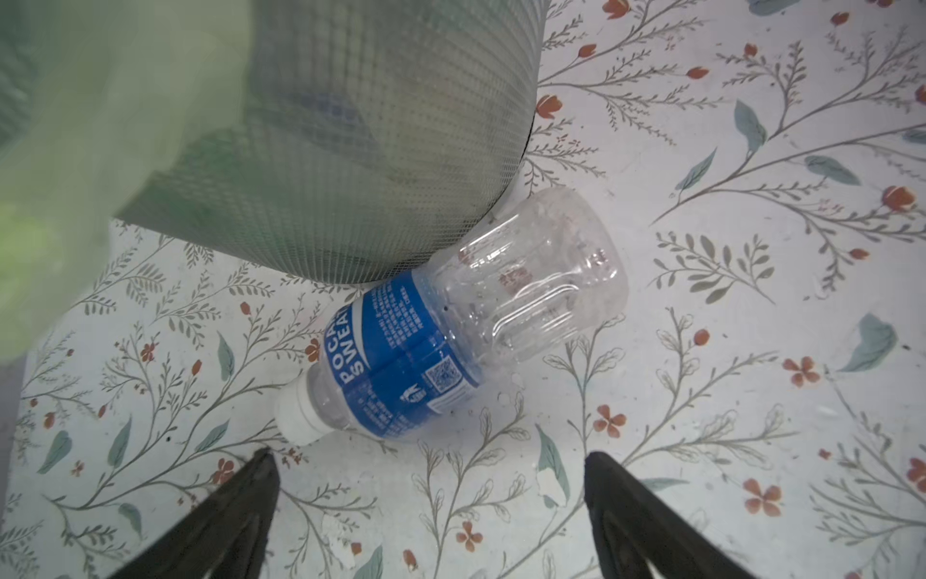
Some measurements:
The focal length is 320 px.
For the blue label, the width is 1.7 inches.
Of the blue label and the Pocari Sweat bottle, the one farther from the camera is the Pocari Sweat bottle.
